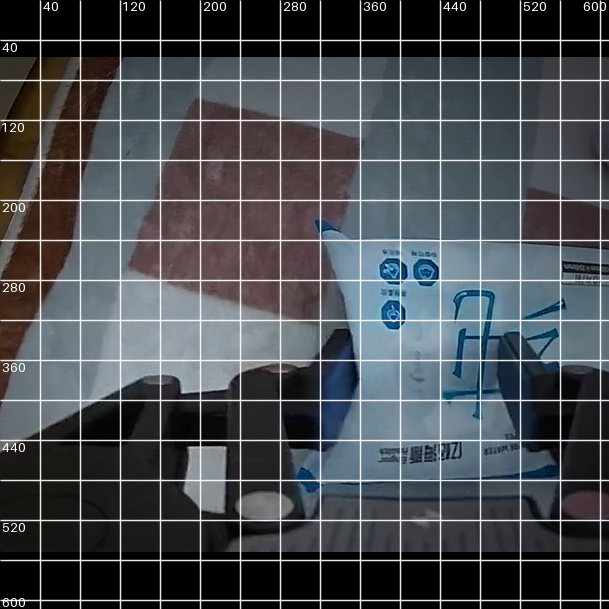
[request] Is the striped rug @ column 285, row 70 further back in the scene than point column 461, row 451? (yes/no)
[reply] yes
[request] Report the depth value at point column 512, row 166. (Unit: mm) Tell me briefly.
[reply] Point column 512, row 166 sits 172 mm from the camera.
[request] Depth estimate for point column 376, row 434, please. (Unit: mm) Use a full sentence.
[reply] The distance from the camera to point column 376, row 434 is 134 mm.
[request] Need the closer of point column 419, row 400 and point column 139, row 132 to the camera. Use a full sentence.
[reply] Weighing point column 419, row 400 against point column 139, row 132 for camera distance, the nearer is point column 419, row 400.
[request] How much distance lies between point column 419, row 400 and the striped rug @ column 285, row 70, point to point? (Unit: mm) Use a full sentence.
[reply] The actual distance between point column 419, row 400 and the striped rug @ column 285, row 70 is close to 116 mm.
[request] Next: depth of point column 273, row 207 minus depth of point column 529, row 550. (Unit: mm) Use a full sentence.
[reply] From the camera, point column 273, row 207 is more distant than point column 529, row 550 by 113 mm.
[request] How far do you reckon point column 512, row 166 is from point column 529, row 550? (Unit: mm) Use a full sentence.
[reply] A string stretched from point column 512, row 166 to point column 529, row 550 would measure 147 mm.
